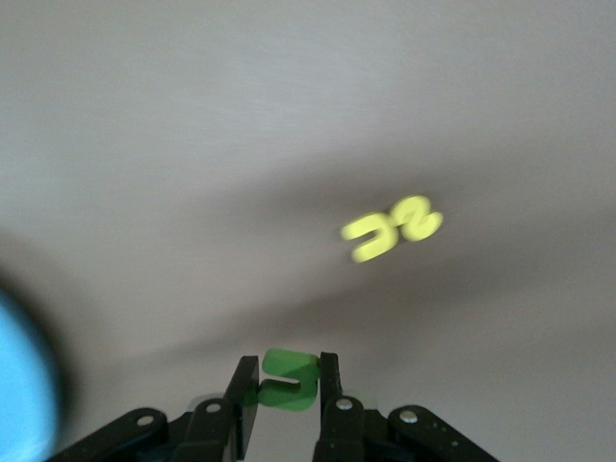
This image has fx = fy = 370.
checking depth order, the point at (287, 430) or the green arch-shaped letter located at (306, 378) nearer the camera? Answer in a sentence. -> Pretty sure it's the green arch-shaped letter located at (306, 378).
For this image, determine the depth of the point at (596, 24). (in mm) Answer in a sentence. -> The depth is 184 mm.
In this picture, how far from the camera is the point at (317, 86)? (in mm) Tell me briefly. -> Approximately 196 mm.
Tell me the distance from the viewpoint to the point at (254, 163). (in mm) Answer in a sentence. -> The camera is 207 mm from the point at (254, 163).
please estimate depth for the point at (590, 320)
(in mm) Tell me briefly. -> Close to 222 mm.
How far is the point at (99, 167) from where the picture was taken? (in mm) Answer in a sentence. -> I'd estimate 210 mm.
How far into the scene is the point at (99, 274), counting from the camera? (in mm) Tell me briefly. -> Estimated at 226 mm.
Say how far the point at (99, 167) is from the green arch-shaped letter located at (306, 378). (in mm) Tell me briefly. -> Just about 164 mm.
